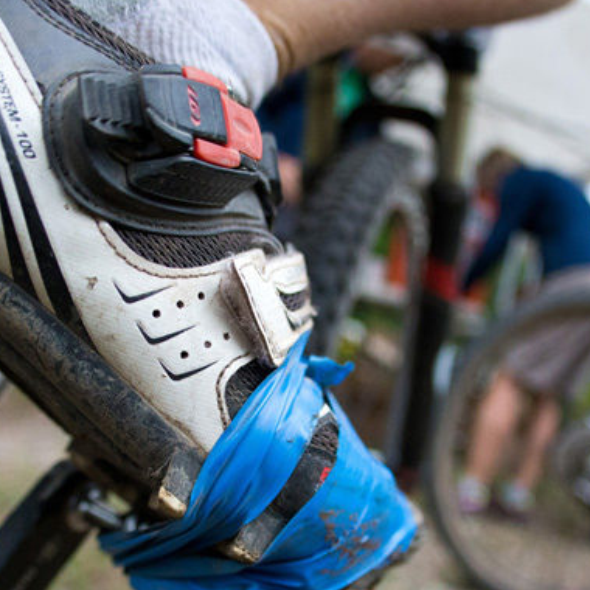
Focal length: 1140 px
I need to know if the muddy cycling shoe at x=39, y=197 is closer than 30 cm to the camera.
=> No.
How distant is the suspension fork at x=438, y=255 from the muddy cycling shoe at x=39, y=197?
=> About 74.7 cm.
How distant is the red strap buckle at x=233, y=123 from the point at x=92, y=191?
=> About 6.9 cm.
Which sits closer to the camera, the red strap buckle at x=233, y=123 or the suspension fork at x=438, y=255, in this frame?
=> The red strap buckle.
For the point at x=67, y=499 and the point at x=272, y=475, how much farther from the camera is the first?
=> About 12.8 cm.
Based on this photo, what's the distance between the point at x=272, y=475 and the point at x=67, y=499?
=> About 17.1 cm.
